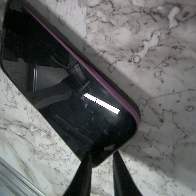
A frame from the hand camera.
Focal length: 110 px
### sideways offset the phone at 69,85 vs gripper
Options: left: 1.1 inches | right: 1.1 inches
left: 1.1 inches

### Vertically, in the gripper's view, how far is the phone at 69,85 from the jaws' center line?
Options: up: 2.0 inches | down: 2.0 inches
up: 2.0 inches

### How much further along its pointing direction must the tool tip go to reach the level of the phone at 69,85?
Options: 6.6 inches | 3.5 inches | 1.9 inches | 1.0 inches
1.0 inches

